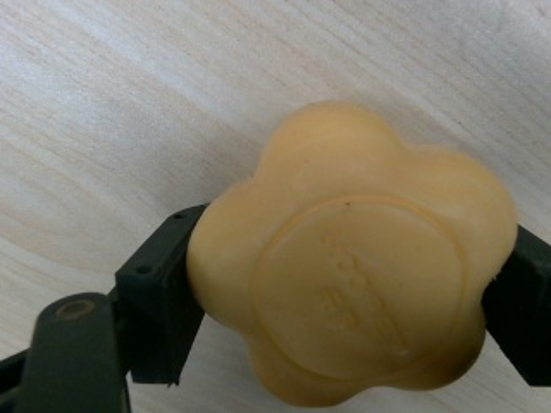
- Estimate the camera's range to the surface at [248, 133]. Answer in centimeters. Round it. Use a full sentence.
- The distance between the lens and the surface at [248, 133] is 10 centimeters.
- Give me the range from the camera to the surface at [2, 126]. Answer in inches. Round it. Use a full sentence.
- The surface at [2, 126] has a depth from the camera of 4 inches.
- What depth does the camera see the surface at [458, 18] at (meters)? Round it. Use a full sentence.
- Seen from the camera, the surface at [458, 18] lies at a depth of 0.09 meters.
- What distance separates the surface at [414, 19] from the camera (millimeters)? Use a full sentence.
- The range from the camera to the surface at [414, 19] is 88 millimeters.
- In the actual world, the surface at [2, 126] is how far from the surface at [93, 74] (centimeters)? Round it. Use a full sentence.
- The actual distance between the surface at [2, 126] and the surface at [93, 74] is close to 3 centimeters.
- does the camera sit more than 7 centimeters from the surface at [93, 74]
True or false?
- True
